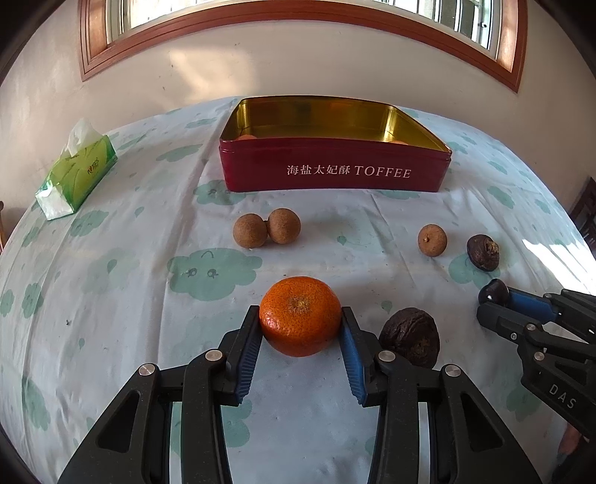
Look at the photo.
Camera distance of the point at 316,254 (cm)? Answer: 16 cm
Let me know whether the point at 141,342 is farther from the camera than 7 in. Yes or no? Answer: no
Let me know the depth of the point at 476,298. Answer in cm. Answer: 14 cm
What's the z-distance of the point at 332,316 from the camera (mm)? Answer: 100 mm
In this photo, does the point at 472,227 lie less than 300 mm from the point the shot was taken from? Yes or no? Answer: yes
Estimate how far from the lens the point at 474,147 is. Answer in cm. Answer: 36 cm
